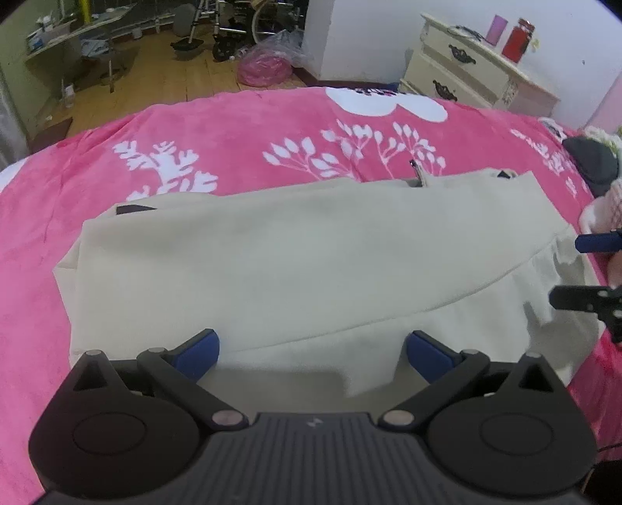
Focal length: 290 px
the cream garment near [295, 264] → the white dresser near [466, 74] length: 1.151 m
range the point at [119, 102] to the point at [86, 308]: 1.570 m
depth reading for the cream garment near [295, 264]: 0.162 m
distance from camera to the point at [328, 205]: 0.177 m
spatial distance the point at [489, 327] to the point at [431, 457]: 0.161 m
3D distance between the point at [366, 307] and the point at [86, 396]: 0.138 m
